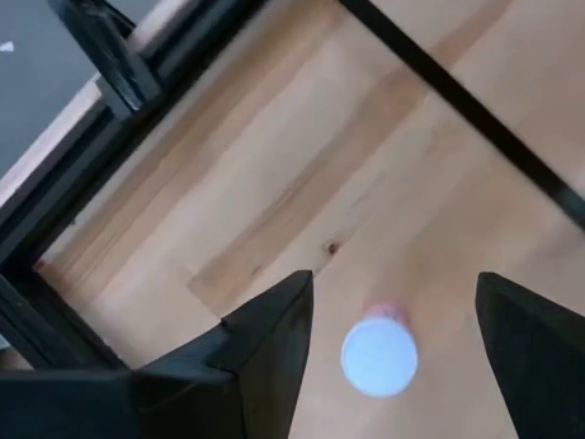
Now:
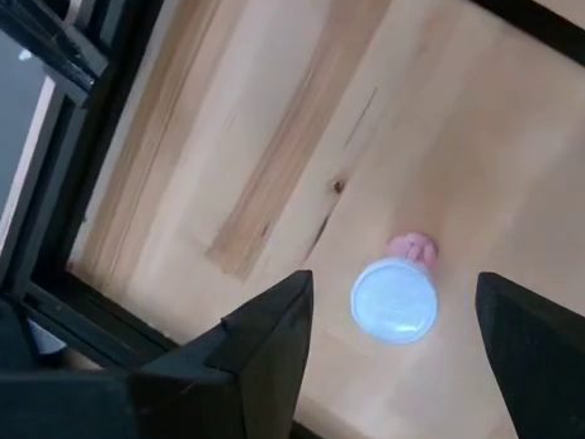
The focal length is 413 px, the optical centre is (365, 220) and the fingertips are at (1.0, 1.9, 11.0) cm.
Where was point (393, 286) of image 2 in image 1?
[379, 341]
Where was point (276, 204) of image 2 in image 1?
[271, 252]
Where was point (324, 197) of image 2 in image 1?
[317, 254]
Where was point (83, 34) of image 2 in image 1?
[145, 64]
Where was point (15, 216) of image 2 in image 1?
[12, 198]
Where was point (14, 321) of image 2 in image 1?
out of view
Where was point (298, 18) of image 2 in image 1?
[331, 103]
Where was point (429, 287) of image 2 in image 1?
[411, 343]
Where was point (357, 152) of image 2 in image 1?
[355, 223]
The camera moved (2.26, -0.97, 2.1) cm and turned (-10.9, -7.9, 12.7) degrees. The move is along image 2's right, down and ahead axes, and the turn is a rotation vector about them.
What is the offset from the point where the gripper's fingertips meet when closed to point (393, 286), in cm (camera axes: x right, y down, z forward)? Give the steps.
In image 1: (379, 341)
Lens distortion: small
Corrected for the turn = (379, 341) rotated by (10.9, 7.9, -12.7) degrees = (452, 249)
Shift in x = 452 - 393 = 59 px
Pixels from centre = 452 - 365 = 87 px
Depth = (focal length * move right - pixels from centre * move ahead) / shift = (413 * 2.26 - 87 * 2.1) / 59 = (933.38 - 182.7) / 59 = 750.68 / 59 = 12.7 cm
Right of the camera = (x - centre x) * depth / focal length = (393 - 365) * 12.7 / 413 = 0.9 cm
Down from the camera = (y - centre y) * depth / focal length = (286 - 220) * 12.7 / 413 = 2.0 cm
From the fingertips = (right, down, depth) - fingertips = (0.9, 2.0, 12.7) - (1.0, 1.9, 11.0) = (-0.1, 0.1, 1.7) cm
Between the fingers? no
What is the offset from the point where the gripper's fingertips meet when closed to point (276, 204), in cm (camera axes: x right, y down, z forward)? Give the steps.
In image 1: (271, 252)
Lens distortion: small
Corrected for the turn = (271, 252) rotated by (10.9, 7.9, -12.7) degrees = (330, 187)
Shift in x = 330 - 276 = 54 px
Pixels from centre = 330 - 365 = -35 px
Depth = (focal length * move right - pixels from centre * move ahead) / shift = (413 * 2.26 - (-35) * 2.1) / 54 = (933.38 - (-73.5)) / 54 = 1006.88 / 54 = 18.6 cm
Right of the camera = (x - centre x) * depth / focal length = (276 - 365) * 18.6 / 413 = -4.0 cm
Down from the camera = (y - centre y) * depth / focal length = (204 - 220) * 18.6 / 413 = -0.7 cm
From the fingertips = (right, down, depth) - fingertips = (-4.0, -0.7, 18.6) - (1.0, 1.9, 11.0) = (-5.0, -2.6, 7.6) cm
Between the fingers? no
